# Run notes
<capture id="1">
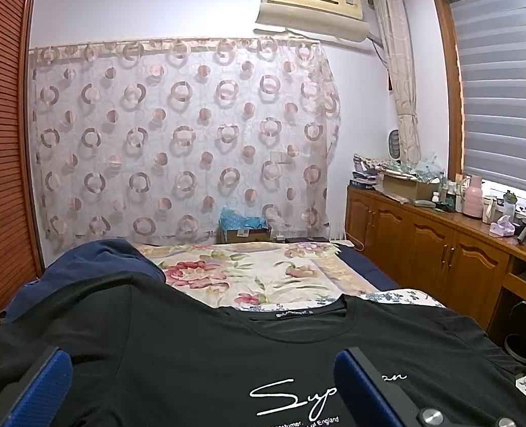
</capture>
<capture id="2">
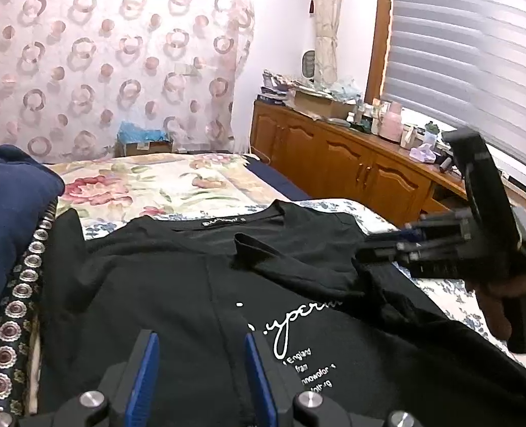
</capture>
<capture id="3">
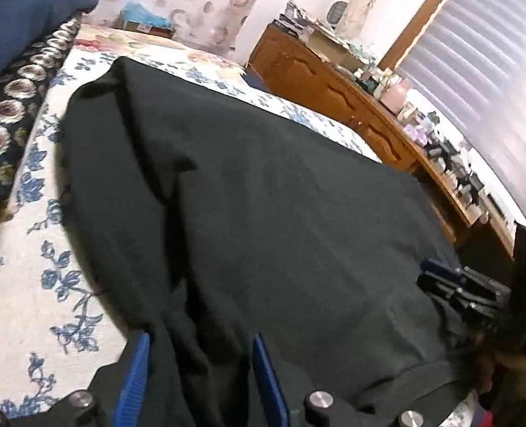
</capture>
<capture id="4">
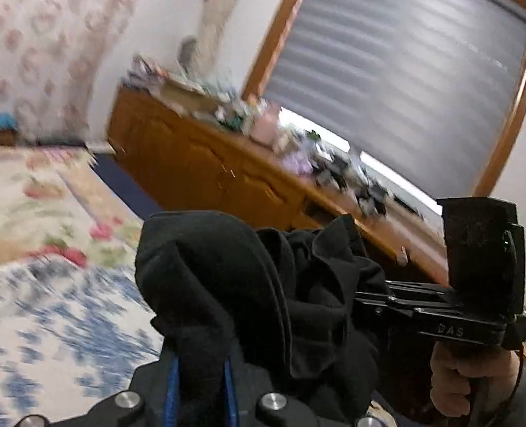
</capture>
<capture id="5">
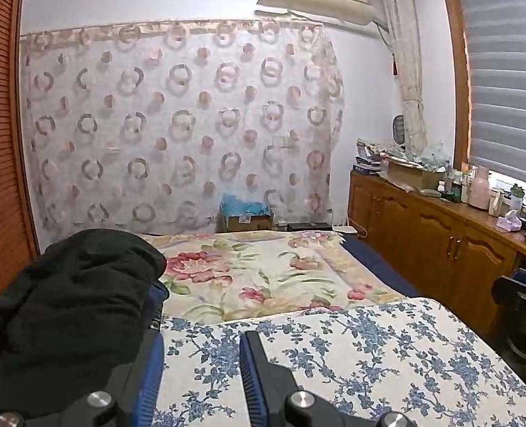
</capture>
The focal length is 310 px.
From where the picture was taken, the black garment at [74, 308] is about 0.2 m away.
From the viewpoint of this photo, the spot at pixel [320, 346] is 0.4 m away.
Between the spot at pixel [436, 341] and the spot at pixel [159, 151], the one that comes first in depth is the spot at pixel [436, 341].
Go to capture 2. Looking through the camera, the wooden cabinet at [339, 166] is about 1.7 m away.
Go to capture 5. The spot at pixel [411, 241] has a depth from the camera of 1.7 m.
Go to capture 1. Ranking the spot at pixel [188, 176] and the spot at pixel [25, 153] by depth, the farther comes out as the spot at pixel [188, 176].
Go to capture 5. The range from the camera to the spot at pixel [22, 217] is 1.0 m.
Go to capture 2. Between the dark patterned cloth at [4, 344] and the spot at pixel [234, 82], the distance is 2.3 m.
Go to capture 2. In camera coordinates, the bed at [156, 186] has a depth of 1.2 m.
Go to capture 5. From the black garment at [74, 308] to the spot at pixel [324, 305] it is 0.9 m.
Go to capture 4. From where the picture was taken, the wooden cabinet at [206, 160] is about 1.5 m away.
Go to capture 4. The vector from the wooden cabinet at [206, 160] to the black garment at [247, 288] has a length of 1.5 m.
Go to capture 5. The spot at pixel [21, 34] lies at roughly 1.4 m from the camera.
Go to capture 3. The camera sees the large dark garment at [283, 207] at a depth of 0.2 m.
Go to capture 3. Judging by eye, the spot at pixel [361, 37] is 1.9 m from the camera.
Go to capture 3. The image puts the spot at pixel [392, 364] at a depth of 0.2 m.
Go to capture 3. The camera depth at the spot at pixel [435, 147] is 1.4 m.
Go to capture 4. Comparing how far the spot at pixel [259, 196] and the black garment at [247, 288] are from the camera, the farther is the spot at pixel [259, 196].
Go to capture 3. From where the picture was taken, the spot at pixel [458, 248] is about 0.8 m away.
